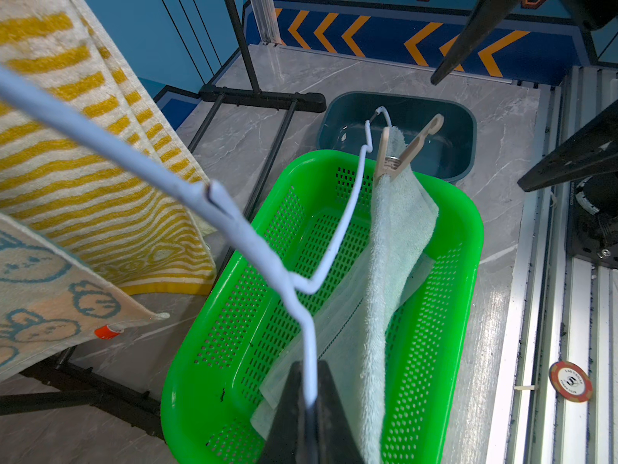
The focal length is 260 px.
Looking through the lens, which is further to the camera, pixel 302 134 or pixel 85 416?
pixel 302 134

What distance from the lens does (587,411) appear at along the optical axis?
296 mm

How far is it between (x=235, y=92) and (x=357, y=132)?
11.91 inches

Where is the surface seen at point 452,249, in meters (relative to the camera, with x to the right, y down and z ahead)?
(0.181, 0.021, 0.327)

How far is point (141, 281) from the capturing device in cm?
41.7

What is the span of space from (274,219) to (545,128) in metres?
0.530

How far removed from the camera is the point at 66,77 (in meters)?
0.161

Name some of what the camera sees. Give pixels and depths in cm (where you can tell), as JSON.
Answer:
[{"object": "dark teal bin", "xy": [465, 132], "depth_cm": 43.1}, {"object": "pale blue hanger", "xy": [341, 225]}]

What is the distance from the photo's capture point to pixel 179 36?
551 millimetres

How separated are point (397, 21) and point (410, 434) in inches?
29.33

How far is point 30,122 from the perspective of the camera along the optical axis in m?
0.171

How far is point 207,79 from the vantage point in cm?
64.6

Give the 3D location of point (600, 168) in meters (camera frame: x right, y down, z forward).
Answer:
(0.174, -0.036, 0.153)

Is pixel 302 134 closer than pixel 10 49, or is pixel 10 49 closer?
pixel 10 49

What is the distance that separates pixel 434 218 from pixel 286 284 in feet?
0.985

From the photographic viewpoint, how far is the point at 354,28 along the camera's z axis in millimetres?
660

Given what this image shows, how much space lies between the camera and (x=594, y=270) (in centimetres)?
36.2

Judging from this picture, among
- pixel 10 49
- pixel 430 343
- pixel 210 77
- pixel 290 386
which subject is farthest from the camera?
pixel 210 77
